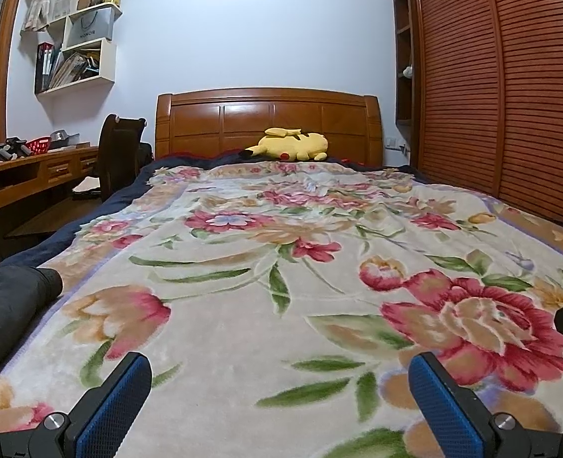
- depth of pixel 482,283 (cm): 39.1
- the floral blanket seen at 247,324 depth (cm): 29.9
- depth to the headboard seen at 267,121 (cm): 171.7
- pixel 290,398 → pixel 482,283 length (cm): 35.5
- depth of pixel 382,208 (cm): 79.9
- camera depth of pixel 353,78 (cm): 177.8
